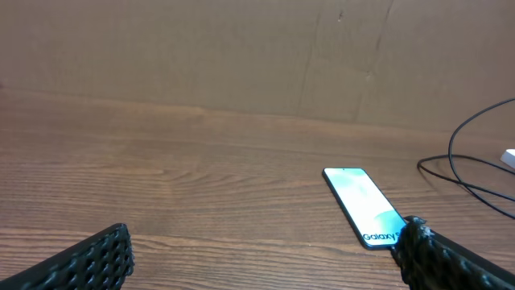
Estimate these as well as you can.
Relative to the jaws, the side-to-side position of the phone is 15.6 cm right.
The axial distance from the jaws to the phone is 19.3 cm.
